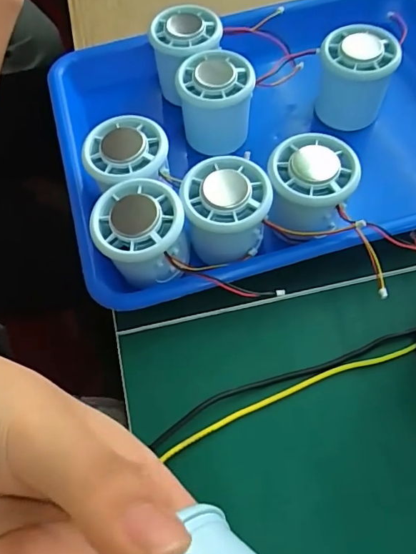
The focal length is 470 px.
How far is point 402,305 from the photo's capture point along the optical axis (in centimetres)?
32.7

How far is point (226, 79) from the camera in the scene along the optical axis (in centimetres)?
33.3

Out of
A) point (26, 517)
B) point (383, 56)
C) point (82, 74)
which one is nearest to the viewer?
point (26, 517)

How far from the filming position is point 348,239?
30.5 cm

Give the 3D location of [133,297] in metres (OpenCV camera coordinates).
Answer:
(-0.046, 0.013, 0.294)

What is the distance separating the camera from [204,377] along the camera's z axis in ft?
1.073

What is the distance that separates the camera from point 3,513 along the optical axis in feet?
0.497

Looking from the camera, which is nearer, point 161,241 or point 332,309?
point 161,241

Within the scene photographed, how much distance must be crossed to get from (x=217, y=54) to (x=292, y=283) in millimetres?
175

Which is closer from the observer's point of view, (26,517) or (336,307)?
(26,517)

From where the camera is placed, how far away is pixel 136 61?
0.411 meters

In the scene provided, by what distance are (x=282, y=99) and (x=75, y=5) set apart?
225 mm

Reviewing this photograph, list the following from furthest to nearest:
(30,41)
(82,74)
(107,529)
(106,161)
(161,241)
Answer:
(30,41) → (82,74) → (106,161) → (161,241) → (107,529)

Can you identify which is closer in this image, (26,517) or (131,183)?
(26,517)

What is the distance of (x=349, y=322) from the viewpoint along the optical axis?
12.84 inches

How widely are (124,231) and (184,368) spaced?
0.348 feet

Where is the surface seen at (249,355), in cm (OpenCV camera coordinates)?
(2.9, 5.5, 32.8)

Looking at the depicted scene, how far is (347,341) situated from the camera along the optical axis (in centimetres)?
32.7

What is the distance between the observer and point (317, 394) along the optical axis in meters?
0.294

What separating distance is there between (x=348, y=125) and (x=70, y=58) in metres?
0.234

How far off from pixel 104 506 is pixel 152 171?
0.770 feet

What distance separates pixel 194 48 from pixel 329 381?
25.5 centimetres

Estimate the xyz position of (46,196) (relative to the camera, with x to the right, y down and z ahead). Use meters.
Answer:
(-0.248, -0.124, 0.727)
